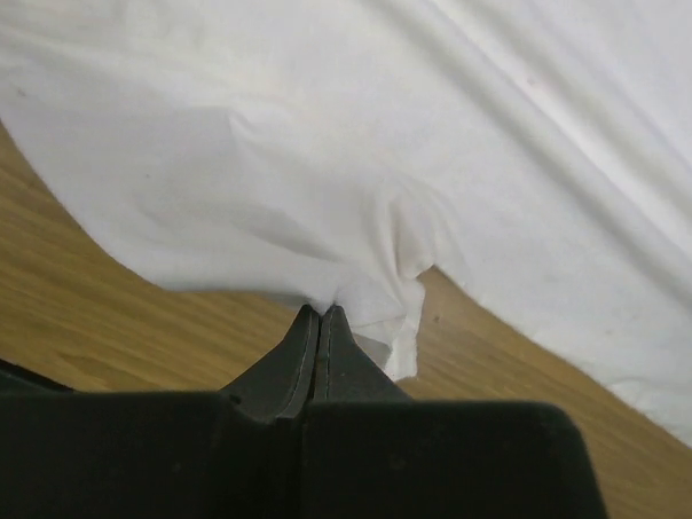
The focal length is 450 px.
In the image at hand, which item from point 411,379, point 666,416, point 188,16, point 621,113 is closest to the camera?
point 188,16

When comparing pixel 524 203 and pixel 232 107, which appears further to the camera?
pixel 524 203

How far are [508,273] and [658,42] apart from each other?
127 millimetres

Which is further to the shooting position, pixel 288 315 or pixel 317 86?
pixel 288 315

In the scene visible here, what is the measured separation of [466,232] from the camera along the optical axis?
0.753 feet

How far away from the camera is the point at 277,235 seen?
0.213 meters

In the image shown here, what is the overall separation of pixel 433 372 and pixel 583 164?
0.451ft

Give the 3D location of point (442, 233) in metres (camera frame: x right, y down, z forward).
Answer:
(0.049, -0.013, 0.227)

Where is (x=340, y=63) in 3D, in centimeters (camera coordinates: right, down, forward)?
(-0.2, -8.6, 19.6)

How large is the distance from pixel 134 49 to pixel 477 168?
0.529 feet

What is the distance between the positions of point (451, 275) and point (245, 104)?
0.132 metres

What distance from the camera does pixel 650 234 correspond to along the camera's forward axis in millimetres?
242

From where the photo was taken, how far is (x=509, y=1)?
0.639ft

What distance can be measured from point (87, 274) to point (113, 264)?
1.5 centimetres

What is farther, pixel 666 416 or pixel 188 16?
pixel 666 416

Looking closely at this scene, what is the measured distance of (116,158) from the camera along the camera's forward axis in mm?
196

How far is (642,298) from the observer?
0.257 m

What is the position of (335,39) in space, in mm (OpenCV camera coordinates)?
(-5, -95, 193)

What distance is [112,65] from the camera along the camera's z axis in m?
0.183

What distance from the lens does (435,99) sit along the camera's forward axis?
206mm

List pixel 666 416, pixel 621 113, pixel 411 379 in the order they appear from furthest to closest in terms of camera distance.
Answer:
pixel 666 416
pixel 411 379
pixel 621 113

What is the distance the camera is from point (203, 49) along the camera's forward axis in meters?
0.189
